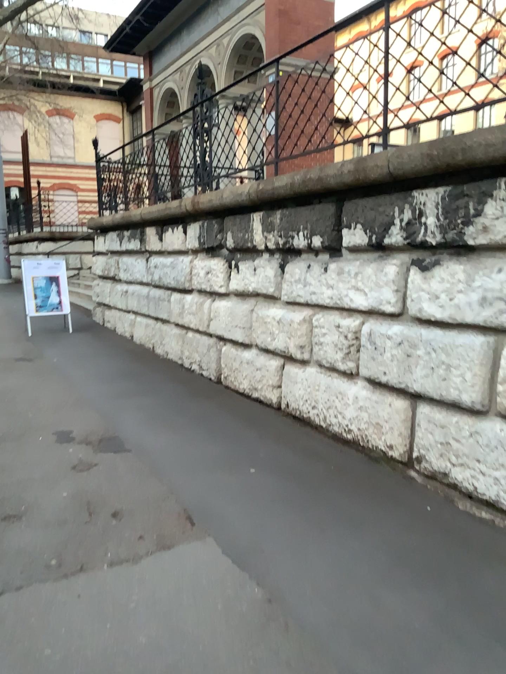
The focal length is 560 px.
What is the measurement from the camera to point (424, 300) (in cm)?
336

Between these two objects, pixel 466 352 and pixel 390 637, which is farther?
pixel 466 352

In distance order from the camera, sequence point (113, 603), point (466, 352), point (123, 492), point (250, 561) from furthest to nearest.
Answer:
point (123, 492) > point (466, 352) > point (250, 561) > point (113, 603)

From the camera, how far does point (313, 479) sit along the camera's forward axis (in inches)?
137

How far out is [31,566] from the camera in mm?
2576

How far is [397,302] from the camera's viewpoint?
11.7 feet

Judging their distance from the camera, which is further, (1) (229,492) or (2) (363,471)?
(2) (363,471)

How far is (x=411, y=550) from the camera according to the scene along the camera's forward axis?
270 centimetres

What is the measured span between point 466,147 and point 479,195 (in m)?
0.26

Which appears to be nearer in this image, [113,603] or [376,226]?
[113,603]

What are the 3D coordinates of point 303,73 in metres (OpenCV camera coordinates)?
(0.41, -2.04, 4.48)

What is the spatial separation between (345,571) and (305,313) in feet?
7.39

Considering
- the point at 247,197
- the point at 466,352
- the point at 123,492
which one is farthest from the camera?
the point at 247,197

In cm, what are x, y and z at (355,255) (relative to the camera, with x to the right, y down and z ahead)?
(72, -52, 390)

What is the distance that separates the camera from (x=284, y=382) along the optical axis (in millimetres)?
4637

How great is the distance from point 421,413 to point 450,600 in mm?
1229

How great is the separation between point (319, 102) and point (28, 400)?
11.5ft

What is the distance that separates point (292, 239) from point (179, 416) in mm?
1733

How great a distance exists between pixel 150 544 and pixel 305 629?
3.08 feet

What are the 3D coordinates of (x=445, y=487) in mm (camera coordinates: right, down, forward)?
(1111, 905, 3223)

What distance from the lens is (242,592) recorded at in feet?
7.79

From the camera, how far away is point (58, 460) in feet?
12.3

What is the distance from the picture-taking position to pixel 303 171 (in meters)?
4.30
